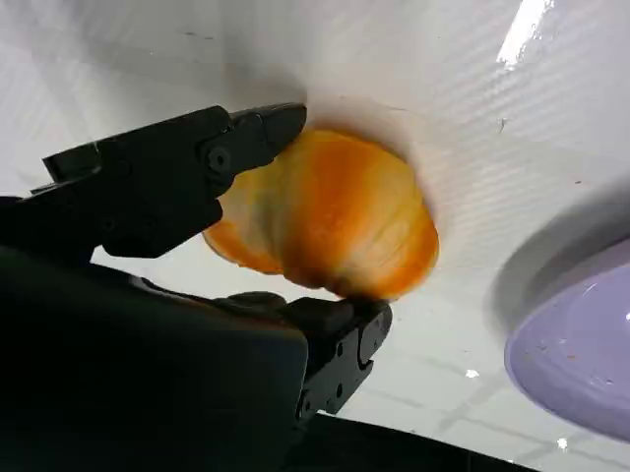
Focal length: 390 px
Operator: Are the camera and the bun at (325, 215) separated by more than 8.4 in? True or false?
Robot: false
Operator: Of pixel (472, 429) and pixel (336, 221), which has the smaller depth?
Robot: Pretty sure it's pixel (336, 221).
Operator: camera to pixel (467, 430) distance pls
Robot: That's 13.2 in.
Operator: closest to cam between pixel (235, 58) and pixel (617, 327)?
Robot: Going with pixel (235, 58).
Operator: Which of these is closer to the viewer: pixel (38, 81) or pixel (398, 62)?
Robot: I'd say pixel (398, 62).
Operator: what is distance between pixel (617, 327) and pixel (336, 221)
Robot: They're about 6.1 in apart.
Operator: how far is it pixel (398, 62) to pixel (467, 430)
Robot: 12.9 in
